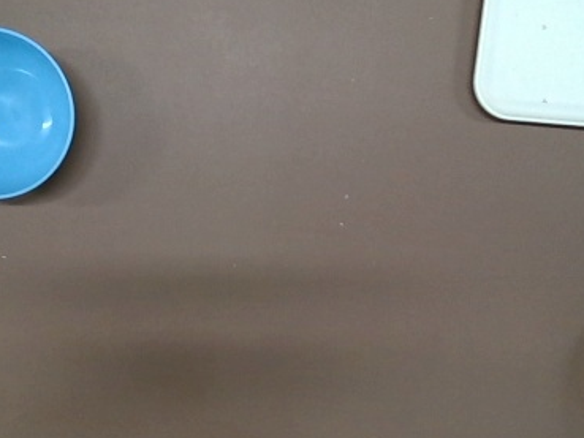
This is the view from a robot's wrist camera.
(1) Which has the larger depth value, the surface at (x=7, y=70) or the surface at (x=426, y=399)?
Solution: The surface at (x=426, y=399).
(2) Please tell me the depth of the surface at (x=43, y=83) as seen from the camera.
Solution: 49.7cm.
(3) What is the true 3D distance from the surface at (x=426, y=399) to the surface at (x=230, y=162)?
Solution: 28.4cm.
(4) Find the distance between the surface at (x=212, y=290) and the camera.
Solution: 54.9cm.
(5) Has the surface at (x=79, y=299) got more than 100cm of space between it and the camera?
Solution: No.
(6) So how far is the surface at (x=43, y=83) from the surface at (x=369, y=282)?
Solution: 33.4cm.
(7) Find the depth of the surface at (x=230, y=162).
Solution: 53.8cm.
(8) Next, the distance between the surface at (x=212, y=290) and the surface at (x=7, y=70).
Solution: 26.0cm.
